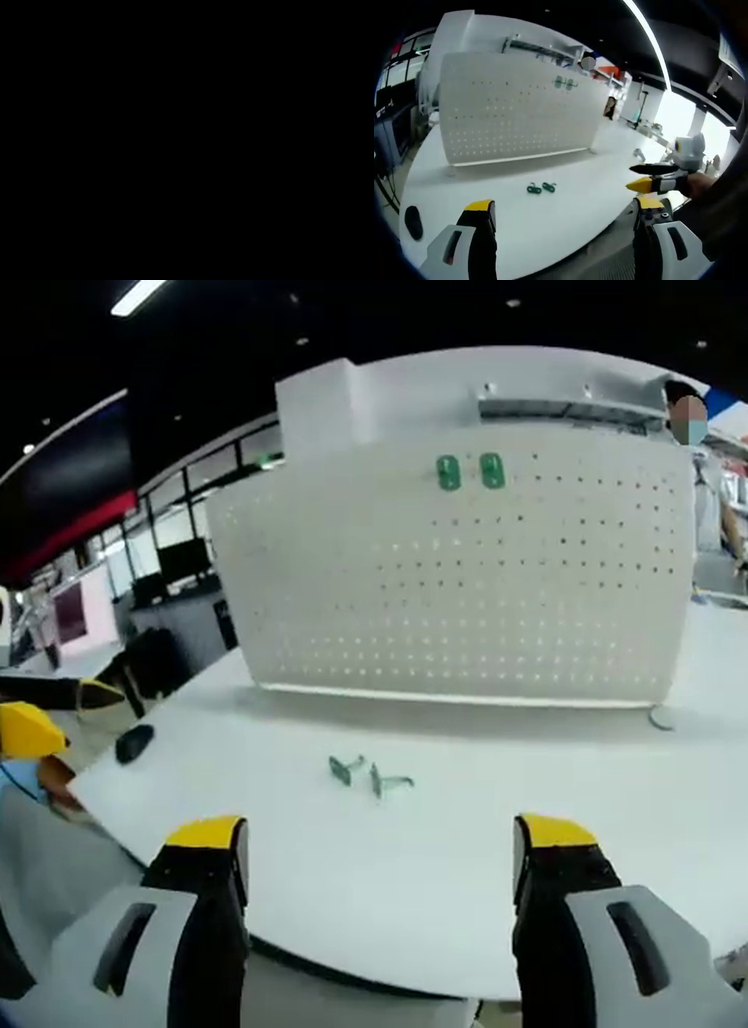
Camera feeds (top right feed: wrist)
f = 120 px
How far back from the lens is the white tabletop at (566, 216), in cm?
30
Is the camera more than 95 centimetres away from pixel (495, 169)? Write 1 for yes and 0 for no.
0
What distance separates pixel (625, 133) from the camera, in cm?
133
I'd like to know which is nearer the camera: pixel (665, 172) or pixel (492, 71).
pixel (665, 172)
